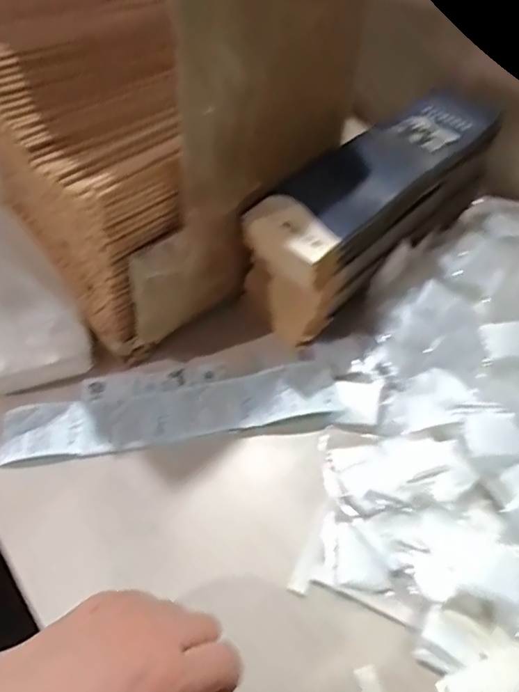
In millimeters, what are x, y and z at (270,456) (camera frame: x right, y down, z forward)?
(9, 90, 432)

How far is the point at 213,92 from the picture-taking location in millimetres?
338

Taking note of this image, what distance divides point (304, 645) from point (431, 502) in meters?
0.136

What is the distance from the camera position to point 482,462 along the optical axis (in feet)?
1.322

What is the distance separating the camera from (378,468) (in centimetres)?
41.6

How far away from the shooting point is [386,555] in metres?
0.376

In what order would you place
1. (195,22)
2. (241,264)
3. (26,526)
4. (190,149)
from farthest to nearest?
1. (241,264)
2. (26,526)
3. (190,149)
4. (195,22)

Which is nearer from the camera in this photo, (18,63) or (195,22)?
(195,22)

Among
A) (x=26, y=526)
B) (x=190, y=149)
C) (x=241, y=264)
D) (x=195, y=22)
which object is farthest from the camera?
(x=241, y=264)

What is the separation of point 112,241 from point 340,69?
0.227 meters

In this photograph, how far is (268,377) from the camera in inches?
18.15

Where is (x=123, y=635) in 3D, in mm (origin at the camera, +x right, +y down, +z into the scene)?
(-73, 155, 284)

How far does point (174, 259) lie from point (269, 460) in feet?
0.581

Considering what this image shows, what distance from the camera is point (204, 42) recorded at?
308 millimetres

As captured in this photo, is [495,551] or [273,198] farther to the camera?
[273,198]

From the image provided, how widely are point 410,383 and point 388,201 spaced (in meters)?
0.154

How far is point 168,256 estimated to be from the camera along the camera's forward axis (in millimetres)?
399

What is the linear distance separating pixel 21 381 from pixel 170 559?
20.2 cm

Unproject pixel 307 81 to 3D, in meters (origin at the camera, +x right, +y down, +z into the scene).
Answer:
(0.036, -0.199, 0.399)

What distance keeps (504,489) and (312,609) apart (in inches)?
6.46

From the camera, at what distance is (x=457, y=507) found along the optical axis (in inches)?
15.36

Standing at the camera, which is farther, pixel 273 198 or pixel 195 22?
pixel 273 198

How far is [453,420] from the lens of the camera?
428mm
